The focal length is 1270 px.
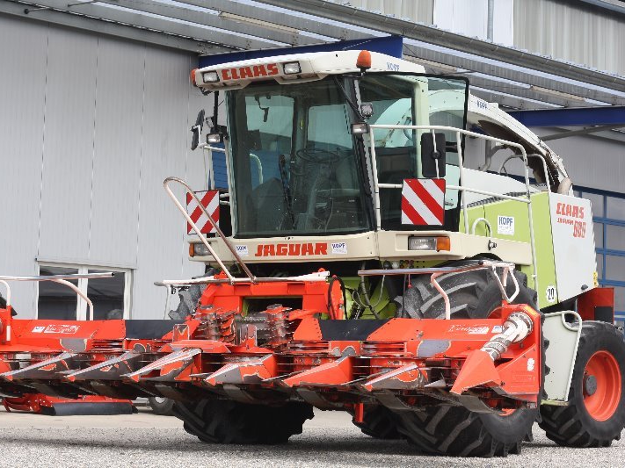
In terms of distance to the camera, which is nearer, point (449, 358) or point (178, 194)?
point (449, 358)

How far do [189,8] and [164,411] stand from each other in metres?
6.23

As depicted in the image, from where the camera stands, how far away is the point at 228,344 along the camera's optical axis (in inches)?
398

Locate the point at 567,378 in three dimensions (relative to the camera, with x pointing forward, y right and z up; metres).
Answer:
(10.96, 2.20, -1.24)

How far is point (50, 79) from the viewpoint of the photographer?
1976cm

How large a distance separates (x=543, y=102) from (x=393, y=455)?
15170mm

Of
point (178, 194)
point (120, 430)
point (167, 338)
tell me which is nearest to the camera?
point (167, 338)

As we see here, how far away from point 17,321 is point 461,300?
4060 mm

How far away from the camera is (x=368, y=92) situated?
11208 mm

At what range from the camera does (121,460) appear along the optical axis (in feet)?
29.8

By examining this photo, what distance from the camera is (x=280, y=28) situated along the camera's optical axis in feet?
64.9

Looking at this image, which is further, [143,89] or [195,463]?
[143,89]

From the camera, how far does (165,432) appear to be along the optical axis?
13737 millimetres

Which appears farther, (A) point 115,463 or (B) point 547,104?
(B) point 547,104

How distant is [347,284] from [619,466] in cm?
281

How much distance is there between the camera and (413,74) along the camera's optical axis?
37.6ft

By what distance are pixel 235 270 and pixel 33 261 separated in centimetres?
837

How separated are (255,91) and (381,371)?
3542mm

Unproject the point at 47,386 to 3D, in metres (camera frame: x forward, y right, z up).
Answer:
(10.63, -2.23, -1.28)

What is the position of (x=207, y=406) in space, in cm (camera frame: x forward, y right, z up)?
(1143, -94, -156)

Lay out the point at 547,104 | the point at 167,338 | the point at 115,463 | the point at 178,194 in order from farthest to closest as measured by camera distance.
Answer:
the point at 547,104, the point at 178,194, the point at 167,338, the point at 115,463

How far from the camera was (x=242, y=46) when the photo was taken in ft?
68.8

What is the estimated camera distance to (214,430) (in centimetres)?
1145
